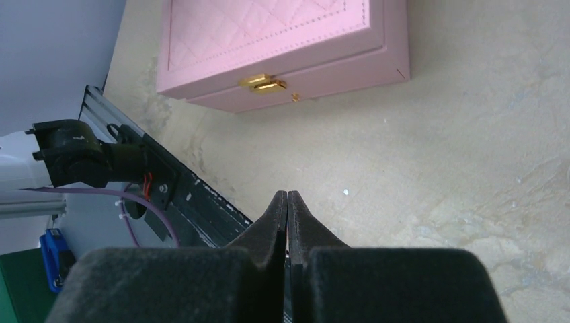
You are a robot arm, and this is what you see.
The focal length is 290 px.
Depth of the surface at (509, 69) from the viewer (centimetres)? Roughly 22.7 cm from the viewpoint.
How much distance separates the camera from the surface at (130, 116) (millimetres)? Estimated at 550 mm.
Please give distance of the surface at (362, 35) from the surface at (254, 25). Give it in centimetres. Close to 9.5 cm.
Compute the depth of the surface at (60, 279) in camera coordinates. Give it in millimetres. About 629 mm.
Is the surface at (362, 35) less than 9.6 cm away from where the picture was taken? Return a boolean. false
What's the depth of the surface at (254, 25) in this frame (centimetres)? The depth is 23.8 cm.
